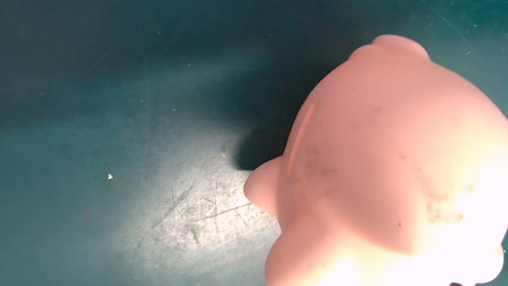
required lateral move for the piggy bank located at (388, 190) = right
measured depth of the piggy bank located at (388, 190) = 10.2 cm
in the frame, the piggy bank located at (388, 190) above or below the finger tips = above
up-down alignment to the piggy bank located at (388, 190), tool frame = up 1.8 cm
